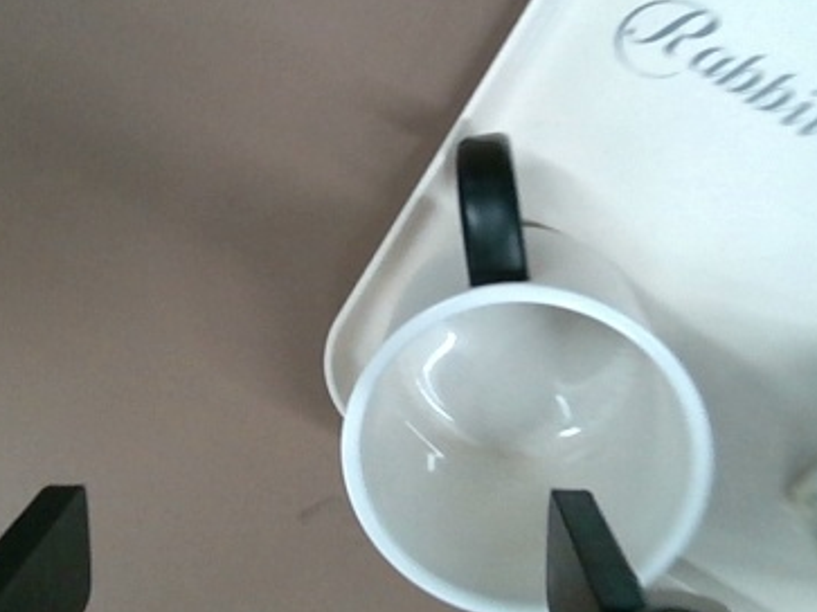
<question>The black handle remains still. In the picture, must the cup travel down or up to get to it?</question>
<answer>Up.</answer>
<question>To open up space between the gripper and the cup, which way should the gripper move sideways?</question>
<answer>Left.</answer>
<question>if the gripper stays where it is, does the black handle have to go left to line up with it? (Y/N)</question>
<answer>Y.</answer>
